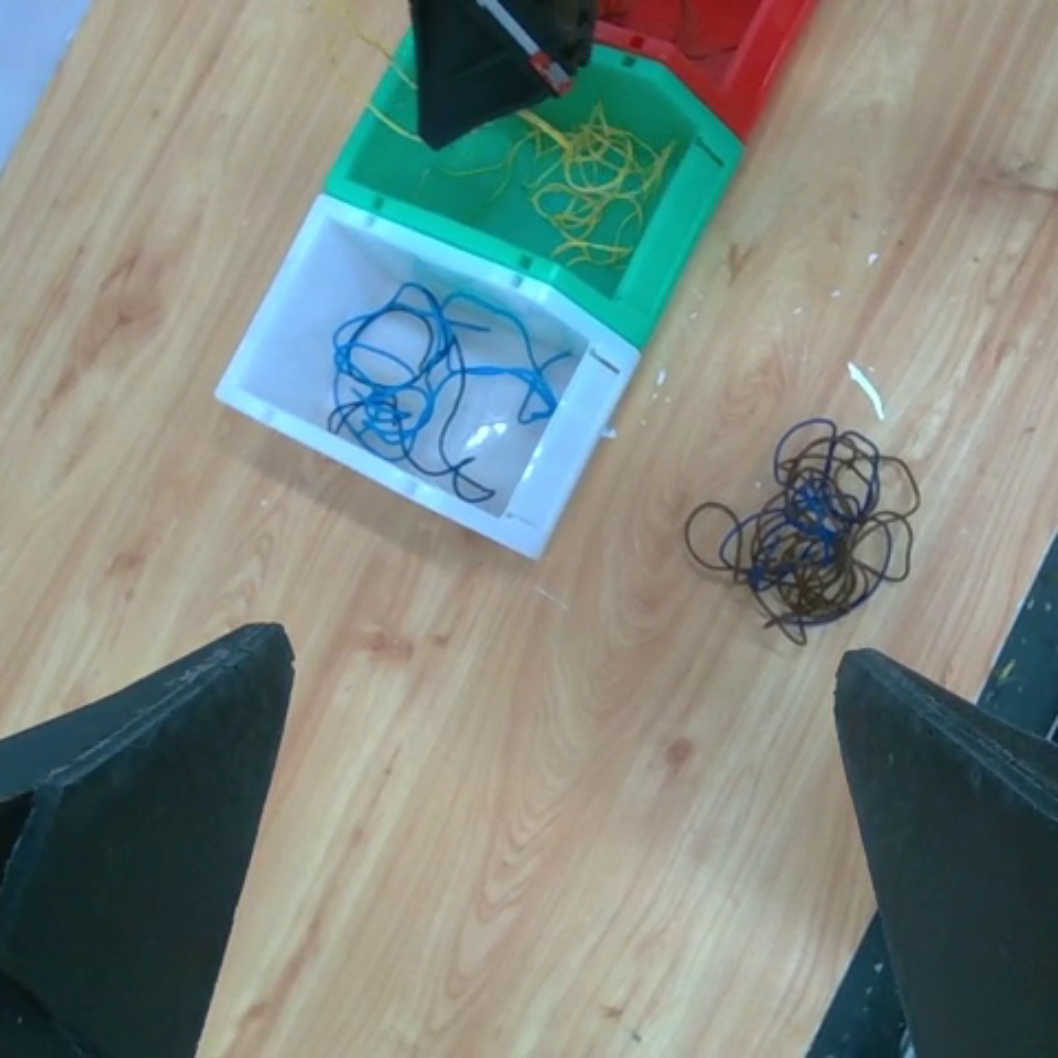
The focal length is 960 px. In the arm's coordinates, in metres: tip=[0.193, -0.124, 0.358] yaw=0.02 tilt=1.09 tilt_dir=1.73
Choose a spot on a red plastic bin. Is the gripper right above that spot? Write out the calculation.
Red plastic bin: at (730, 76)
Spot straight below the gripper: (750, 707)
Offset right in the picture ~ 0.002 m
Offset up in the picture ~ 0.315 m
Picture right, in the arm's axes = (cos(yaw), sin(yaw)) = (cos(0.02), sin(0.02)) = (1.000, 0.020)
Picture up, in the arm's axes = (-sin(yaw), cos(yaw)) = (-0.020, 1.000)
Move = offset right * picture right + offset up * picture up = 0.002 * (1.000, 0.020) + 0.315 * (-0.020, 1.000) = (-0.004, 0.315) m
Goal = tip + move = (0.193, -0.124) + (-0.004, 0.315) = (0.189, 0.191) m
Distance to move = sqrt((-0.004)**2 + 0.315**2) = 0.315 m
Lined up (within 0.02 m)? 0.315 >= 0.02, so no
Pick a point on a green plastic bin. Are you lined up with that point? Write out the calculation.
Green plastic bin: at (640, 98)
Spot straight below the gripper: (750, 707)
Offset right in the picture ~ -0.042 m
Offset up in the picture ~ 0.301 m
Picture right, in the arm's axes = (cos(yaw), sin(yaw)) = (cos(0.02), sin(0.02)) = (1.000, 0.020)
Picture up, in the arm's axes = (-sin(yaw), cos(yaw)) = (-0.020, 1.000)
Move = offset right * picture right + offset up * picture up = -0.042 * (1.000, 0.020) + 0.301 * (-0.020, 1.000) = (-0.048, 0.300) m
Goal = tip + move = (0.193, -0.124) + (-0.048, 0.300) = (0.145, 0.176) m
Distance to move = sqrt((-0.048)**2 + 0.300**2) = 0.304 m
Lined up (within 0.02 m)? 0.304 >= 0.02, so no
